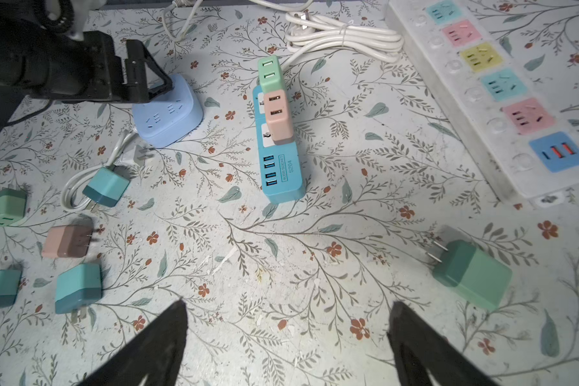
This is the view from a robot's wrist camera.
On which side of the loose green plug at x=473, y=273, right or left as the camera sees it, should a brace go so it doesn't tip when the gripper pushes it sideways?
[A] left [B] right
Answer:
B
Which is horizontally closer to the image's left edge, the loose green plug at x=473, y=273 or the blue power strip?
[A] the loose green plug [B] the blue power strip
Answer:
B
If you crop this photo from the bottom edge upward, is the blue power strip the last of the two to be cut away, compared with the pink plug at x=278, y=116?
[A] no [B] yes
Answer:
A
